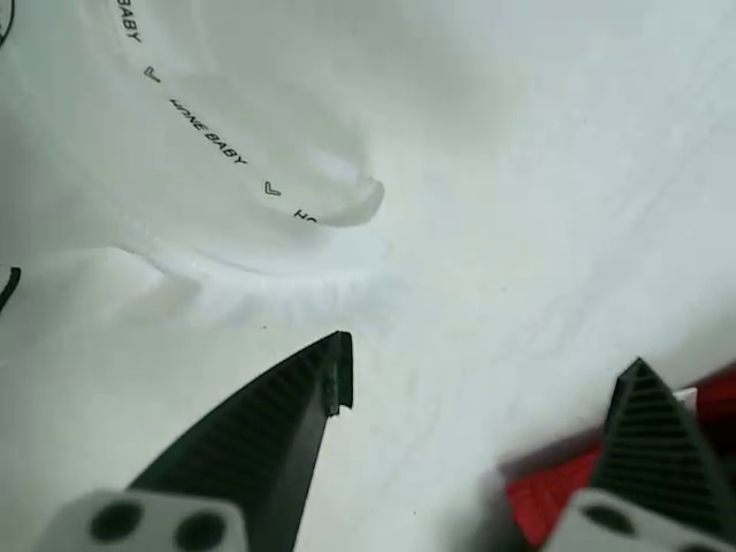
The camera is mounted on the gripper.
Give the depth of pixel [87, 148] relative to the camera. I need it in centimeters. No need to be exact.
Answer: 17 cm
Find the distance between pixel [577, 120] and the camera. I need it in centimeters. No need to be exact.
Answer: 16 cm
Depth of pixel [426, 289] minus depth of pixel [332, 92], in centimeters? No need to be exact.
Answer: 3 cm
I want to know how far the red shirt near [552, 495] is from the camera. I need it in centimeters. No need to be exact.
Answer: 20 cm
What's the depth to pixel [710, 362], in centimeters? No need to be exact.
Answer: 20 cm
